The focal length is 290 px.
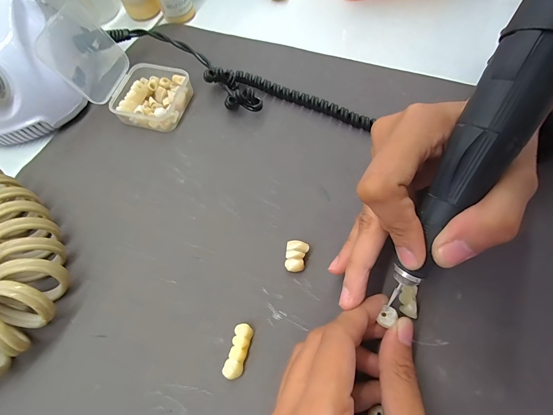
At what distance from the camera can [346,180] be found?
0.211 meters

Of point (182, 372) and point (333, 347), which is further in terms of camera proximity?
point (182, 372)

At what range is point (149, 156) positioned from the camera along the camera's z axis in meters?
0.228

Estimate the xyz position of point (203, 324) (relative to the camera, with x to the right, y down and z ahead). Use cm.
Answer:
(-4.5, 7.2, 17.7)

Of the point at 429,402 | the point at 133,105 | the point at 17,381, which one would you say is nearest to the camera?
the point at 429,402

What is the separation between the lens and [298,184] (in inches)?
8.39

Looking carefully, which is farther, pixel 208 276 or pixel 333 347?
pixel 208 276

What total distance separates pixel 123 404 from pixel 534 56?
0.825 feet

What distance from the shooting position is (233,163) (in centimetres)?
22.4

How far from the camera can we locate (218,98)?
251 millimetres

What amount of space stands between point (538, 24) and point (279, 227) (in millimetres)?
155

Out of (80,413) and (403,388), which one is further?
(80,413)

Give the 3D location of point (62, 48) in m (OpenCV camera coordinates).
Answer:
(-0.177, -0.131, 0.238)

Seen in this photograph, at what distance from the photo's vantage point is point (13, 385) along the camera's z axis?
0.169 meters

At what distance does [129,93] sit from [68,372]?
0.204 metres

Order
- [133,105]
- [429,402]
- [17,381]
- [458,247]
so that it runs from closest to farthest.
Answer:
[458,247], [429,402], [17,381], [133,105]

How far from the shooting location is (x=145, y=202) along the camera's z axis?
0.211 meters

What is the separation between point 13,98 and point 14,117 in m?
0.015

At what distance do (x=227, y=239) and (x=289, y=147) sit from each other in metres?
0.089

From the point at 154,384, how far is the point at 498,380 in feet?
0.615

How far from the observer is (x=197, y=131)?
23.9 cm

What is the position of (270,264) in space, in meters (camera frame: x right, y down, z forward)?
(-0.004, 0.037, 0.185)

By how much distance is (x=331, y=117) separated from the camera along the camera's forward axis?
0.232 m
